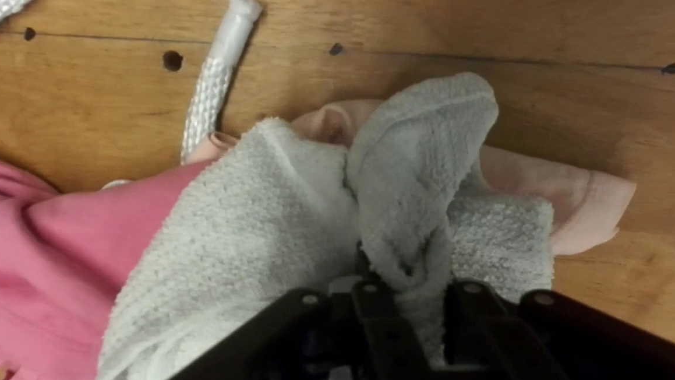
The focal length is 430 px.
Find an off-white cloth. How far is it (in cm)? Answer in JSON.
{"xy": [272, 216], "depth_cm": 14.5}
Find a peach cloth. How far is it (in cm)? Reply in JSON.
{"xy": [588, 194], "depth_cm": 19.1}
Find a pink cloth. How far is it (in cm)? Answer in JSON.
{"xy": [45, 248], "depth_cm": 17.9}
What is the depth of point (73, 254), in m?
0.184
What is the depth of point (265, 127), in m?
0.157
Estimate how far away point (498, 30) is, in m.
0.183
